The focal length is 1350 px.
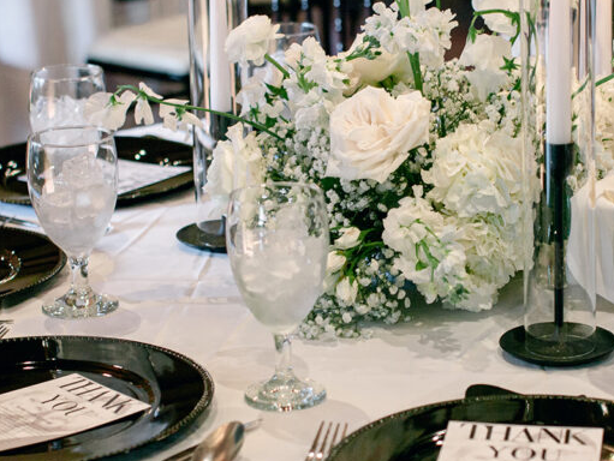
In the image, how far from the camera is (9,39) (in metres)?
3.69

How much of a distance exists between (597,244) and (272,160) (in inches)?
13.2

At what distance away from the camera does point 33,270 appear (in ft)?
5.00

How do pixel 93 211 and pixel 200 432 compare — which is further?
pixel 93 211

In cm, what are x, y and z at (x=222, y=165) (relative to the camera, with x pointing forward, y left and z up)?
(134, 8, 6)

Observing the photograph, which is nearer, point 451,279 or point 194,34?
point 451,279

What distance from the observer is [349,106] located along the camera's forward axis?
4.13 ft

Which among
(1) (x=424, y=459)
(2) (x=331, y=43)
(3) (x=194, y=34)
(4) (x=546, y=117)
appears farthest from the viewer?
(2) (x=331, y=43)

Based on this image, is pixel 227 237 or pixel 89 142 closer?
pixel 227 237

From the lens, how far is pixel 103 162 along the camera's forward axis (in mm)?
1376

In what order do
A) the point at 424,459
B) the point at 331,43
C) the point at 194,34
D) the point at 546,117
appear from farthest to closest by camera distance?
1. the point at 331,43
2. the point at 194,34
3. the point at 546,117
4. the point at 424,459

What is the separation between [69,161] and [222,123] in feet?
0.94

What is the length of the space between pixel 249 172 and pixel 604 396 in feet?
1.35

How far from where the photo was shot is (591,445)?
40.8 inches

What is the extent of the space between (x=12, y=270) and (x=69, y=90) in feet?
0.99

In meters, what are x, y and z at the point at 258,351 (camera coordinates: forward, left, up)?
(1.31, 0.05, -0.12)

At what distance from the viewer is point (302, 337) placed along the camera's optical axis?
4.39 feet

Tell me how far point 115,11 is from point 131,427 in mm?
3028

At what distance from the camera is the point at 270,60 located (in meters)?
1.34

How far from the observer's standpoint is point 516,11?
1.32 meters

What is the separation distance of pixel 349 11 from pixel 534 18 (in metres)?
1.26

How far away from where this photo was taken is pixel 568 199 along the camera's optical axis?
1.24 metres

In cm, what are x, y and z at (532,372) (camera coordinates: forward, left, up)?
(123, -21, -13)
